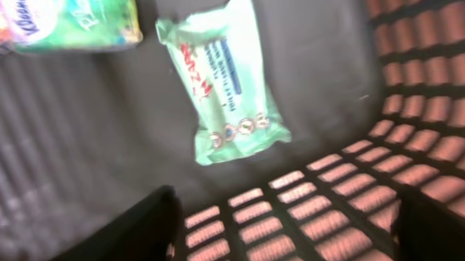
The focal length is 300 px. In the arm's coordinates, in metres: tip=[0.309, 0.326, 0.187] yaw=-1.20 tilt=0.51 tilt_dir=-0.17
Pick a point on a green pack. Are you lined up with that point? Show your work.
Green pack: pixel (227, 80)
Where the gripper would land: (217, 132)
Error right in the image ≈ 0.008 m
Error up in the image ≈ 0.045 m
Image right, in the arm's axes = (cos(yaw), sin(yaw)) = (cos(-1.20), sin(-1.20)) = (0.362, -0.932)
Image up, in the arm's axes = (-sin(yaw), cos(yaw)) = (0.932, 0.362)
Move = error right × image right + error up × image up = 0.008 × (0.362, -0.932) + 0.045 × (0.932, 0.362) = (0.045, 0.009) m
Goal = tip + move = (0.309, 0.326) + (0.045, 0.009) = (0.354, 0.335) m
Length of the move = √(0.045² + 0.009²) = 0.046 m
Lined up (within 0.02 m)? 0.046 ≥ 0.02, so no
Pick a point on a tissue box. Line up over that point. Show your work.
Tissue box: pixel (65, 9)
Where the gripper would land: (217, 132)
Error right in the image ≈ -0.099 m
Error up in the image ≈ 0.087 m
Image right, in the arm's axes = (cos(yaw), sin(yaw)) = (cos(-1.20), sin(-1.20)) = (0.362, -0.932)
Image up, in the arm's axes = (-sin(yaw), cos(yaw)) = (0.932, 0.362)
Move = error right × image right + error up × image up = -0.099 × (0.362, -0.932) + 0.087 × (0.932, 0.362) = (0.045, 0.124) m
Goal = tip + move = (0.309, 0.326) + (0.045, 0.124) = (0.354, 0.450) m
Length of the move = √(0.045² + 0.124²) = 0.132 m
Lined up already (within 0.02 m)? 0.132 ≥ 0.02, so no
